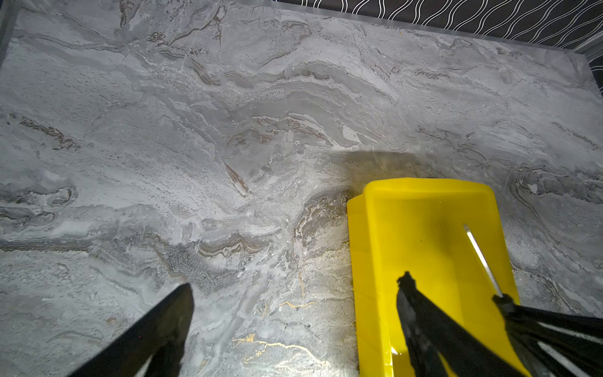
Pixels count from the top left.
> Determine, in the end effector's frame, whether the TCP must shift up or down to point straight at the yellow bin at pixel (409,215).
Down
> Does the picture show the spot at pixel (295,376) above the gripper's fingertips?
No
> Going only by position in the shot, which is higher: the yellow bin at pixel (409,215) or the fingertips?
The yellow bin at pixel (409,215)
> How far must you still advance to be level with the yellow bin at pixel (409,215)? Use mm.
201 millimeters
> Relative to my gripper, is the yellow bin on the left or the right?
Right
